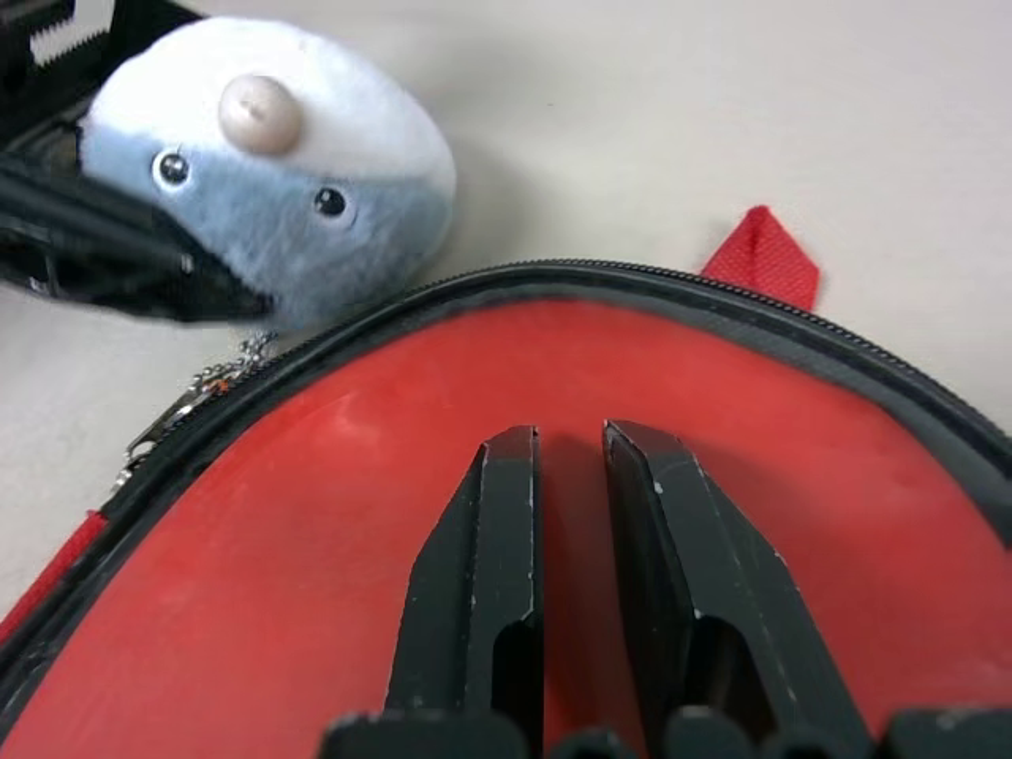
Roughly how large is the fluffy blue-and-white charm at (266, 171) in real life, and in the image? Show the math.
Real span ≈ 5.0 cm
Endpoints: (204, 247), (359, 58)
Span in the image = sqrt((359 - 204)^2 + (247 - 58)^2) = 244 px
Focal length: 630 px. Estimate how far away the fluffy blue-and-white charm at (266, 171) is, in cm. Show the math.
Depth = focal length * real span / span in the image = 630 * 5.0 / 244 = 12.9 cm
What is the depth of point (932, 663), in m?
0.086
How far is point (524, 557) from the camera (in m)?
0.067
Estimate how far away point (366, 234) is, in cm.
13.7
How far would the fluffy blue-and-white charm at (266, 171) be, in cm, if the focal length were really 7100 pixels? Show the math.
Depth = focal length * real span / span in the image = 7100 * 5.0 / 244 = 145.5 cm
